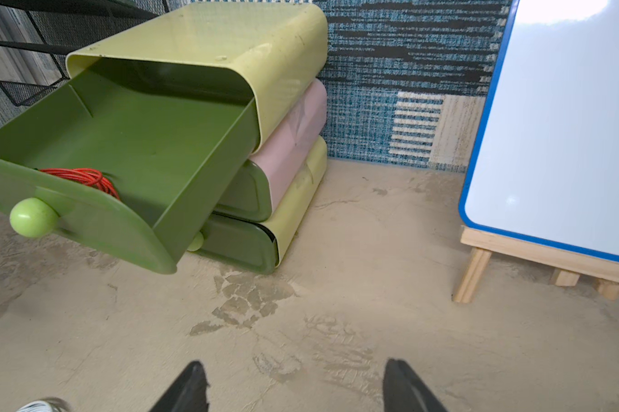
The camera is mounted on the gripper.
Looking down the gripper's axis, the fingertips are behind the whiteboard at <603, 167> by 6.8 inches.
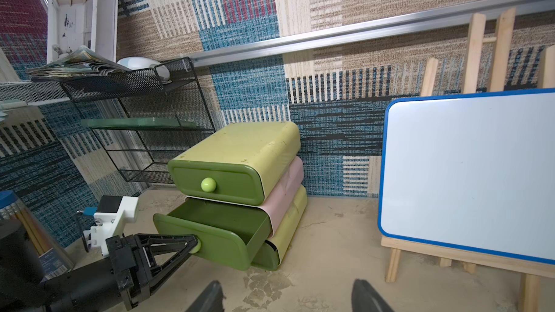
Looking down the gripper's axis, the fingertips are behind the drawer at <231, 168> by 9.3 inches.
